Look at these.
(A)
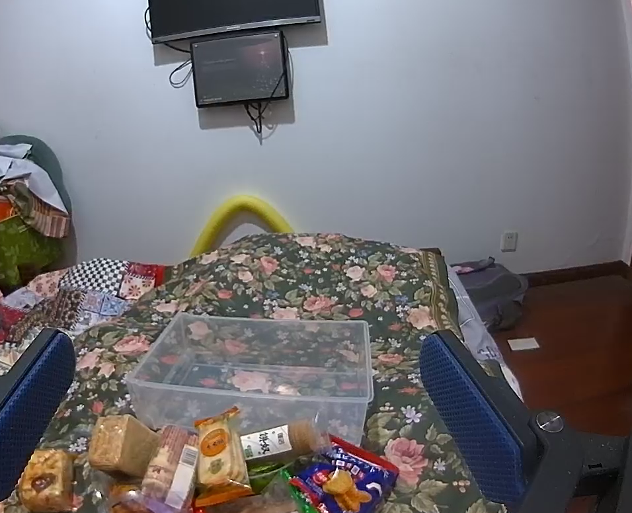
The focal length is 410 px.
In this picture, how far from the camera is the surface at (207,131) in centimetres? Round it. The camera is 166 centimeters from the surface at (207,131).
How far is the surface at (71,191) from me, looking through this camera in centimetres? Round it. The surface at (71,191) sits about 174 centimeters away.
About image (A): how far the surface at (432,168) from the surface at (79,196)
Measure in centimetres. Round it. Estimated: 168 centimeters.
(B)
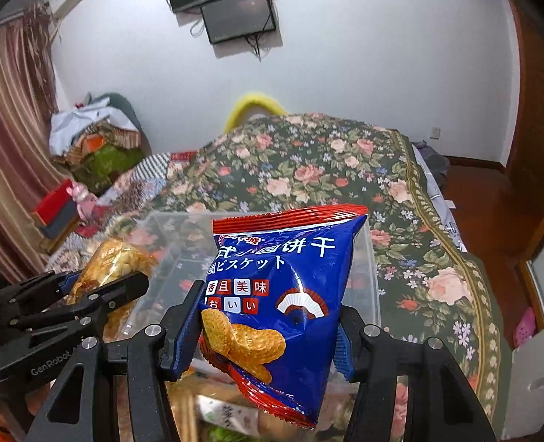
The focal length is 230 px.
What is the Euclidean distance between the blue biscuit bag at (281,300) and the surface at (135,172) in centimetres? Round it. Roughly 114 centimeters.
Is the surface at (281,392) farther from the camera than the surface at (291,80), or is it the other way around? It's the surface at (291,80).
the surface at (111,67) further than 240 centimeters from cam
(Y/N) N
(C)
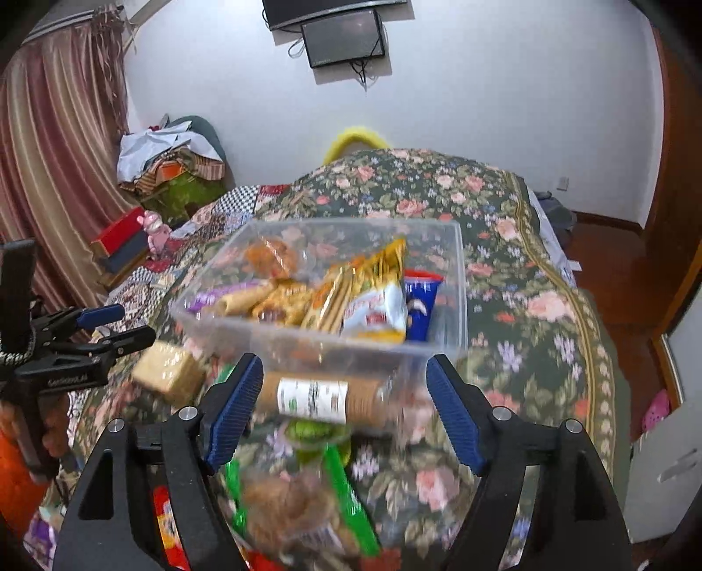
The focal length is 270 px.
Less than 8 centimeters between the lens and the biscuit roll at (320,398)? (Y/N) N
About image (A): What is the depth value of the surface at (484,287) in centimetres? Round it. Its depth is about 160 centimeters.
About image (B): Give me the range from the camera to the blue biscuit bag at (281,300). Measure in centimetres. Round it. 9 centimeters or so.
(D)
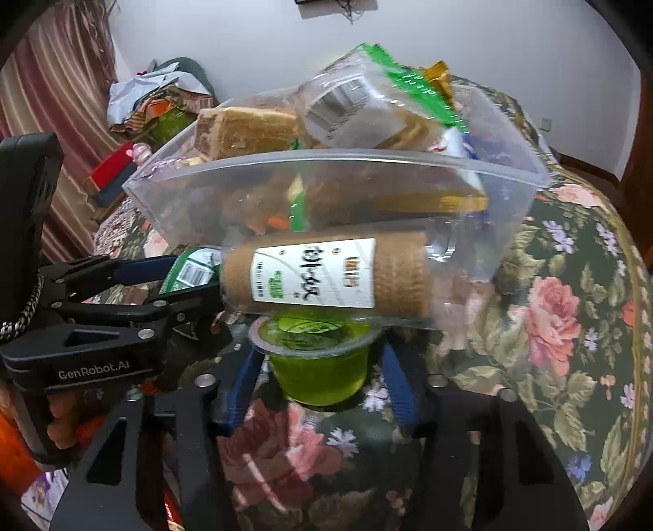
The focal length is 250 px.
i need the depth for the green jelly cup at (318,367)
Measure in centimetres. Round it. About 9 centimeters from the camera.
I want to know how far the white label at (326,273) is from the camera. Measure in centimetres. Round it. The white label at (326,273) sits about 9 centimeters away.
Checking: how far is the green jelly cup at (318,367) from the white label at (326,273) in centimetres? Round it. 3 centimeters
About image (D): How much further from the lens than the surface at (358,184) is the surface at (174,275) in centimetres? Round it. About 5 centimeters further away.
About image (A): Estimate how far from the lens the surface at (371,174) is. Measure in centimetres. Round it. It's 175 centimeters away.
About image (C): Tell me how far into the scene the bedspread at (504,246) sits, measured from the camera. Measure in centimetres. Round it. Approximately 42 centimeters.
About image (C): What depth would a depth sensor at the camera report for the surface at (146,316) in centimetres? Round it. 66 centimeters.
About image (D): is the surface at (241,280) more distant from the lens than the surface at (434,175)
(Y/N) Y
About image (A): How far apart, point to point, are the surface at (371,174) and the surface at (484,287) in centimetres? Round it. I'd say 68 centimeters.
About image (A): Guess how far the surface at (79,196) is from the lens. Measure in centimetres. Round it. The camera is 175 centimeters from the surface at (79,196).
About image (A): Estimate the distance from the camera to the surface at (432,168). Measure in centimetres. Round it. Around 174 centimeters.
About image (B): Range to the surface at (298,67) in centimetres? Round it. Close to 113 centimeters.
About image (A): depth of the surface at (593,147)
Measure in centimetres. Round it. The camera is 170 centimeters from the surface at (593,147).
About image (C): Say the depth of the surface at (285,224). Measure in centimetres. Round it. I'd say 31 centimeters.
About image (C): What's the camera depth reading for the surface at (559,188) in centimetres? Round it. About 119 centimeters from the camera.
